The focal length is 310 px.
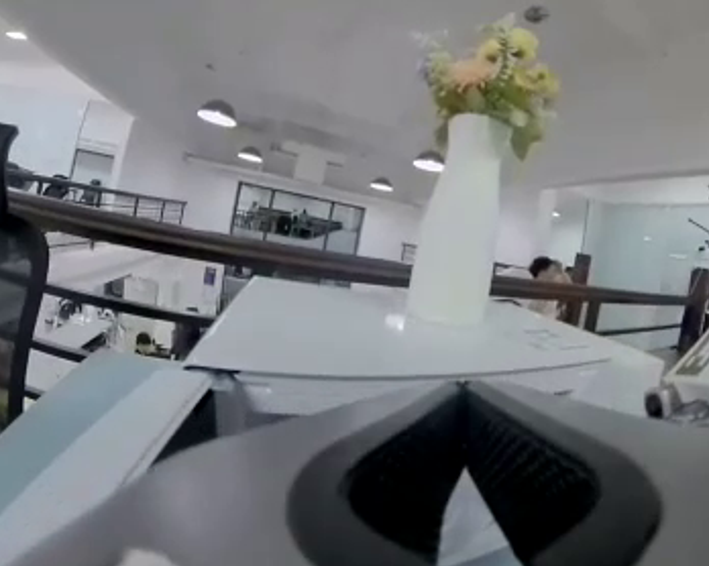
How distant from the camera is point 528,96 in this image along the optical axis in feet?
0.845

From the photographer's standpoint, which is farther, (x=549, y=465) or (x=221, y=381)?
(x=221, y=381)

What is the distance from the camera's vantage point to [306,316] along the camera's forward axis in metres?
0.298

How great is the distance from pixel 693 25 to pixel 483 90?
355.9 centimetres

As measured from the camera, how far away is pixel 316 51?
10.622ft

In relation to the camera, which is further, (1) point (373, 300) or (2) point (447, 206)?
(1) point (373, 300)

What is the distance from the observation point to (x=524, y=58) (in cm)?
23.6

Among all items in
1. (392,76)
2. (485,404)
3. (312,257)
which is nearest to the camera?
(485,404)

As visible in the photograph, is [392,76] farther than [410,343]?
Yes

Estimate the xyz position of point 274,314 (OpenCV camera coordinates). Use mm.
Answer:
(-72, 29, 287)

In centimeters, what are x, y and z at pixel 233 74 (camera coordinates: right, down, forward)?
(-195.0, -289.0, 395.3)

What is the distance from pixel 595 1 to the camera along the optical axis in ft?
4.596

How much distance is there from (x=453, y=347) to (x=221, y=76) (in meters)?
5.295

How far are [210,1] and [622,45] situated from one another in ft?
14.798

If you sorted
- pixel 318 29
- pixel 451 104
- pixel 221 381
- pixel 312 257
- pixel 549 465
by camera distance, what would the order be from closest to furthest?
pixel 549 465 < pixel 221 381 < pixel 451 104 < pixel 312 257 < pixel 318 29

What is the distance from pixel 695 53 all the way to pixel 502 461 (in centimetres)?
387.2

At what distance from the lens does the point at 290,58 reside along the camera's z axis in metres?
3.439

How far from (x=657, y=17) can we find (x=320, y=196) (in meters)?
5.825

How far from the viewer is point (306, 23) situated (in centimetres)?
280.7

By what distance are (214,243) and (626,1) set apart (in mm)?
3470

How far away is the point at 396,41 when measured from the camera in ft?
9.162

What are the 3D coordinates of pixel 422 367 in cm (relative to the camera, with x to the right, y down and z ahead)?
(4.5, 5.9, 20.8)

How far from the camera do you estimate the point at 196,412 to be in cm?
14.5
